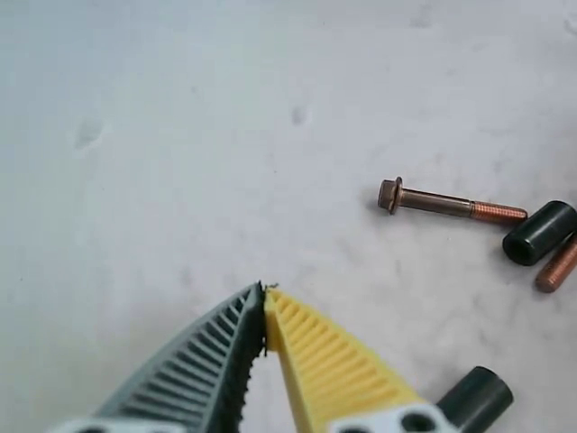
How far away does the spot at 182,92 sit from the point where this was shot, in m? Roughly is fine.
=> 0.28
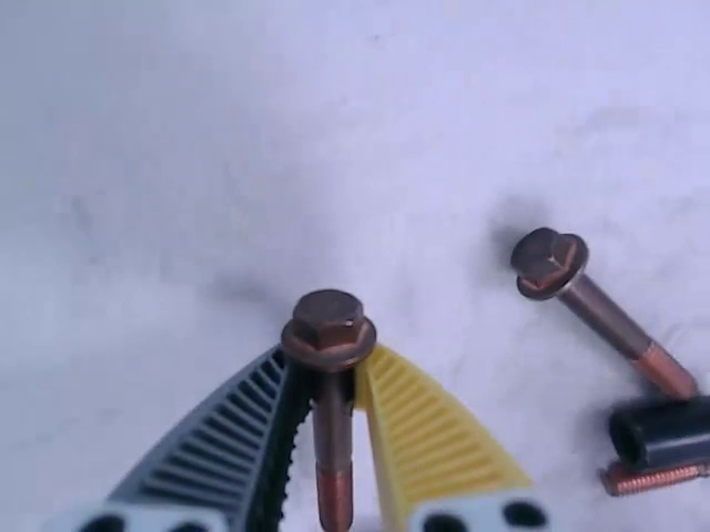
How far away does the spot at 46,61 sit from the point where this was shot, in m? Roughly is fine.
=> 0.12
